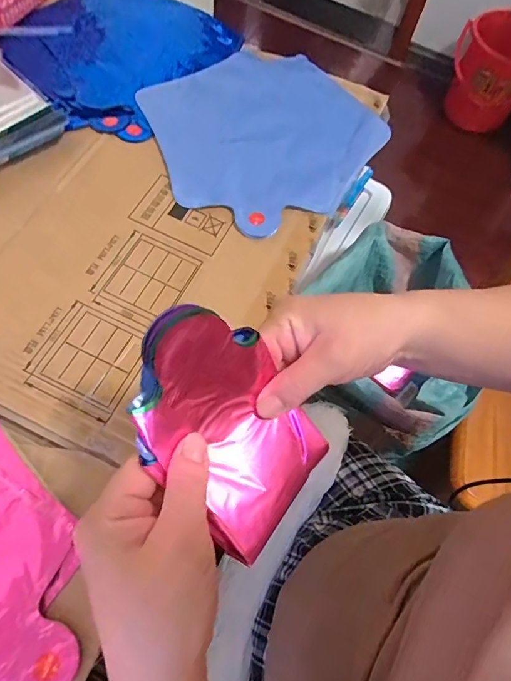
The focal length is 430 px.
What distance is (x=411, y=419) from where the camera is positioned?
1.943 ft

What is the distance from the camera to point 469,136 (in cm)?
180.7

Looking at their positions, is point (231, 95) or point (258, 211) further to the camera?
point (231, 95)

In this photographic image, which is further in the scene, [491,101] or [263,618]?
[491,101]

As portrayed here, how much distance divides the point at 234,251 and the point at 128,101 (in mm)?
222

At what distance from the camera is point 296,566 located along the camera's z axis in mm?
421

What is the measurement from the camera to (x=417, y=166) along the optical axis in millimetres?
1731

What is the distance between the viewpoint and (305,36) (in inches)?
84.58

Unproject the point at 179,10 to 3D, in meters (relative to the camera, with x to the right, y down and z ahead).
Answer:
(-0.098, -0.413, 0.567)

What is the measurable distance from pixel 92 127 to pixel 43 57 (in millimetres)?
139

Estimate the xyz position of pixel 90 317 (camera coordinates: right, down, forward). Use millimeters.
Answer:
(-141, -17, 360)

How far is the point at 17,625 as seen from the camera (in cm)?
24.9

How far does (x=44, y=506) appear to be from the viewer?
289mm

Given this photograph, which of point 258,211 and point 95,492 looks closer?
point 95,492

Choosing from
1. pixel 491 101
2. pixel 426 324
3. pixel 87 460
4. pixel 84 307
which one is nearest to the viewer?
pixel 426 324

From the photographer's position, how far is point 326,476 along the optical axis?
51.3 centimetres

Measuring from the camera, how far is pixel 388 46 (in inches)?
88.87

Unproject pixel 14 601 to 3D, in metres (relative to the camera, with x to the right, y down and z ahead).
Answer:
(-0.154, 0.168, 0.256)

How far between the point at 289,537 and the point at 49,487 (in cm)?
28.3

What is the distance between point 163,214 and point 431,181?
1.597m

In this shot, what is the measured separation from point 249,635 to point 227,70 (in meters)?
0.616

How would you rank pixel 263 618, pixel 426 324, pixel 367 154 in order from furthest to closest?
1. pixel 367 154
2. pixel 263 618
3. pixel 426 324
